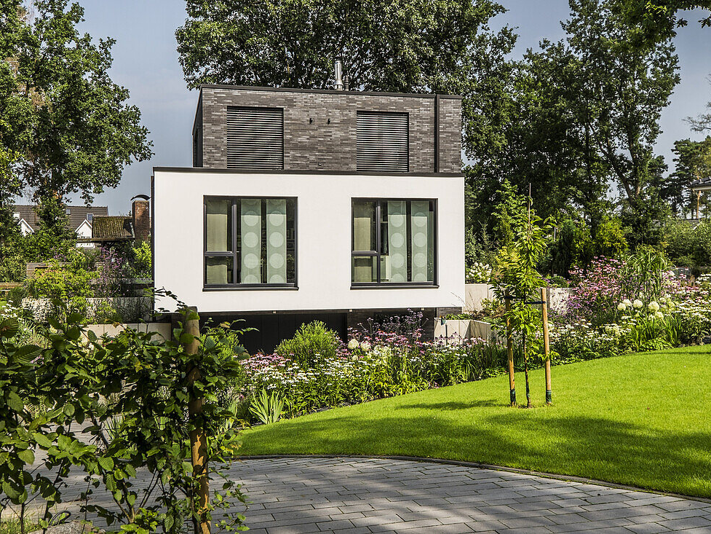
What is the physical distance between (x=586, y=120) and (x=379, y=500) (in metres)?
28.1

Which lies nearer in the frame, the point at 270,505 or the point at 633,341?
the point at 270,505

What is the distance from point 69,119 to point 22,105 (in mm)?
2508

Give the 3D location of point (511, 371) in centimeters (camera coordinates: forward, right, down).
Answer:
(811, 215, 144)

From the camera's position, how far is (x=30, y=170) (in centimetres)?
3201

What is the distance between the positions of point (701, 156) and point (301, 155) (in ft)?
171

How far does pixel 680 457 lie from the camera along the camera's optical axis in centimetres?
557

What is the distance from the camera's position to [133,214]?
4186cm

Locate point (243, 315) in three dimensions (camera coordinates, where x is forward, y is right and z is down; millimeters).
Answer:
(14688, -2827, 1210)

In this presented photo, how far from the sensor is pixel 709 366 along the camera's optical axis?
9.65 m

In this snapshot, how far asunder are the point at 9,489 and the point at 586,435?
18.8 feet

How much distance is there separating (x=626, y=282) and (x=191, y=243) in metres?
10.4

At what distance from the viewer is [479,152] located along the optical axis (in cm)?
3061

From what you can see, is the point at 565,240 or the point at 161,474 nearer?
the point at 161,474

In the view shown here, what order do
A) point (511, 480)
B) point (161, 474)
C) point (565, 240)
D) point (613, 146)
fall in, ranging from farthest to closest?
1. point (613, 146)
2. point (565, 240)
3. point (511, 480)
4. point (161, 474)

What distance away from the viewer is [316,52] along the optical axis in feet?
85.1

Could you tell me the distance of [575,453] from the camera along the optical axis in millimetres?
5906

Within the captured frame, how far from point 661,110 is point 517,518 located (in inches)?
1176

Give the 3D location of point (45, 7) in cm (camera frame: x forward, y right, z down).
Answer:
(3001, -1606, -1342)

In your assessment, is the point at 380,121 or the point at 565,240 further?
the point at 565,240

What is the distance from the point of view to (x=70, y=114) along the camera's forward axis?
2974cm

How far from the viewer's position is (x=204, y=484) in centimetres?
307

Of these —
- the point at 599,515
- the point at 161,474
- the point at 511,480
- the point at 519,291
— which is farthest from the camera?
the point at 519,291
